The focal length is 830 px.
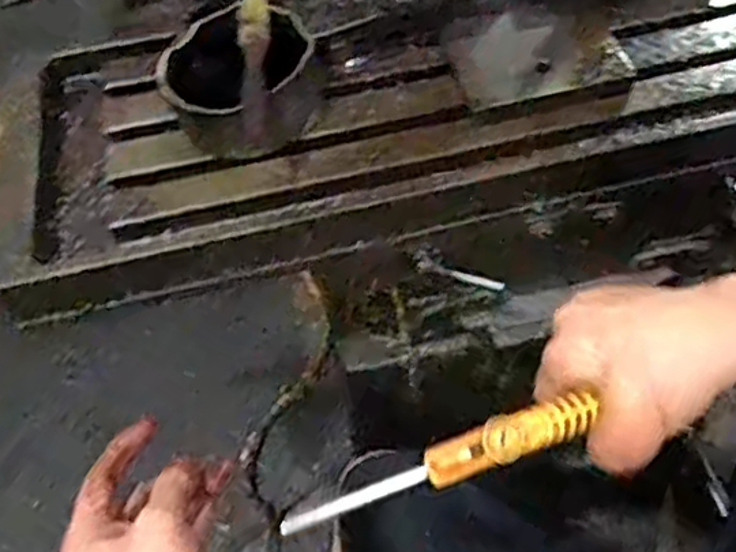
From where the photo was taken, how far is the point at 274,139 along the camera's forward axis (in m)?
0.616

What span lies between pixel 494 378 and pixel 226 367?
837 millimetres

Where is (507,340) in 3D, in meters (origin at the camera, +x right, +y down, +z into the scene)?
(0.121, 0.055, 0.716)

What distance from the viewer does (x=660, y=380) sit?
0.386 meters

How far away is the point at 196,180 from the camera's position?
2.018ft

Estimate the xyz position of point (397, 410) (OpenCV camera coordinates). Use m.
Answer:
(0.029, 0.126, 0.797)

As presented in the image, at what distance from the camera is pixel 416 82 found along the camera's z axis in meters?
0.646

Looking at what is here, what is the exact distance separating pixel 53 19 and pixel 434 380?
1.051 meters

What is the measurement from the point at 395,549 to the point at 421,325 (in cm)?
19.3

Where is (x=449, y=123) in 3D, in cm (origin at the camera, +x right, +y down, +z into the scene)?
(6.1, -11.5, 61.3)

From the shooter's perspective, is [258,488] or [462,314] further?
[258,488]

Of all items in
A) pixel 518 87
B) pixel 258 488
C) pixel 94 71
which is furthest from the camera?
pixel 258 488

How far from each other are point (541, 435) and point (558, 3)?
15.53 inches

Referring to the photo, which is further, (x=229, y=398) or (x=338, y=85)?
(x=229, y=398)

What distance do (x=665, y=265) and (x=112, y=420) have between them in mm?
1063

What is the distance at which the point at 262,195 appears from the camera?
1.969ft

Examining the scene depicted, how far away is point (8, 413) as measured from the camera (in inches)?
58.15

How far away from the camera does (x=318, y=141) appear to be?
0.620 m

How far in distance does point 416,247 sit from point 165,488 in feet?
0.918

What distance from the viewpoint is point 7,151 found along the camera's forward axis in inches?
25.91

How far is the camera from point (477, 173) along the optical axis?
59.4 centimetres

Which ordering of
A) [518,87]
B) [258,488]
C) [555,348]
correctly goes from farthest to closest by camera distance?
[258,488] → [518,87] → [555,348]

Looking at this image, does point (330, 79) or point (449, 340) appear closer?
point (330, 79)
